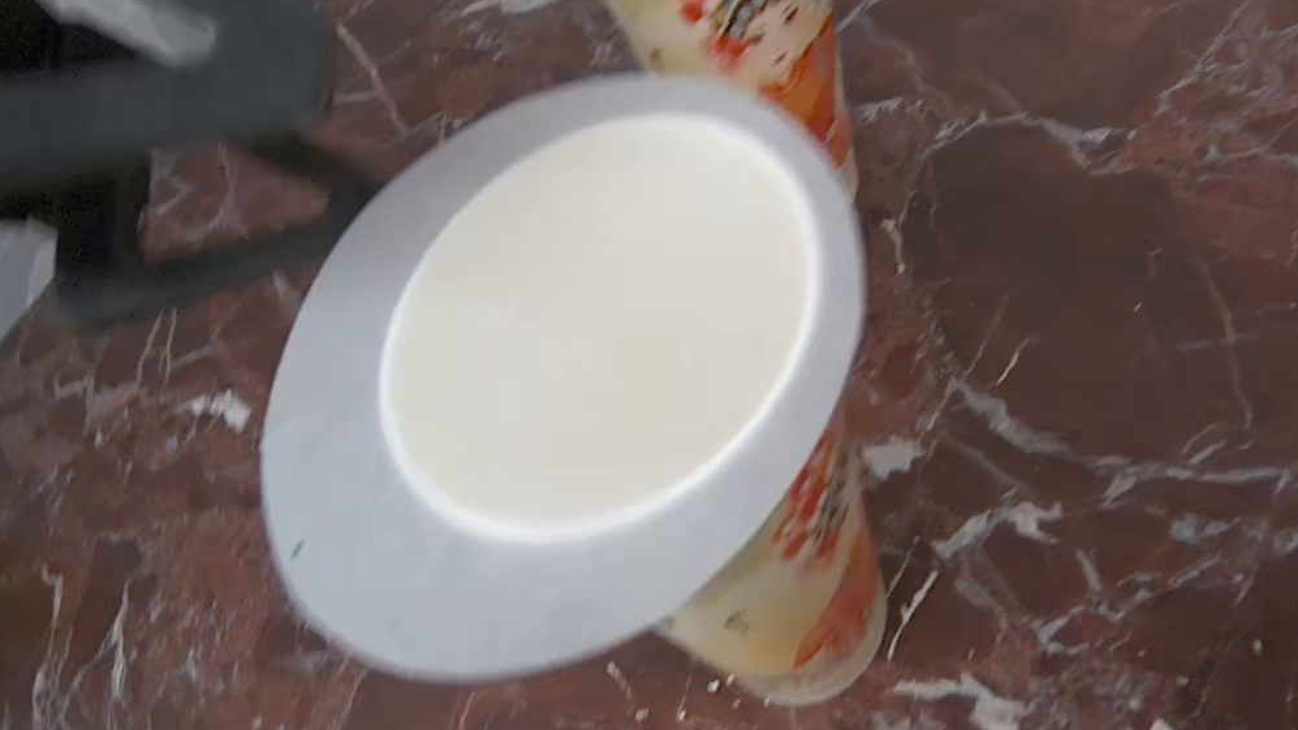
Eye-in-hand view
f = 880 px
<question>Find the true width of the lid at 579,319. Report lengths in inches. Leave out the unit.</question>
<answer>4.7</answer>
